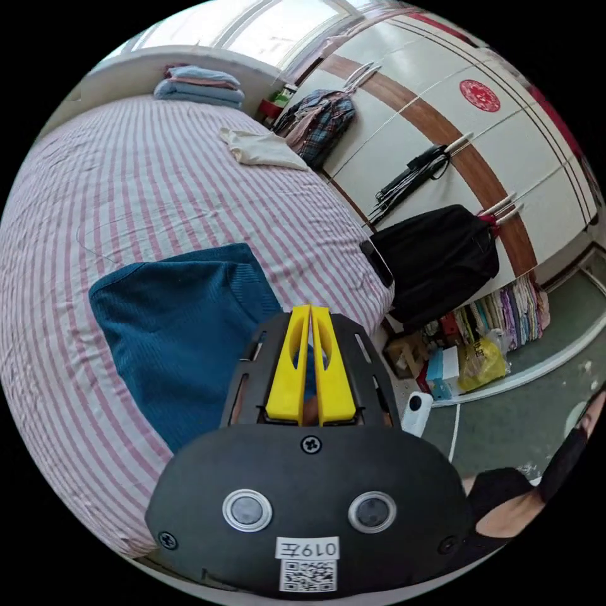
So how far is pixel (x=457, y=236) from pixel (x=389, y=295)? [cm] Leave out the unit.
115

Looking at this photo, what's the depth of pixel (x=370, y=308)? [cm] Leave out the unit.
67

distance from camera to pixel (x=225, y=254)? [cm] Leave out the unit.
40

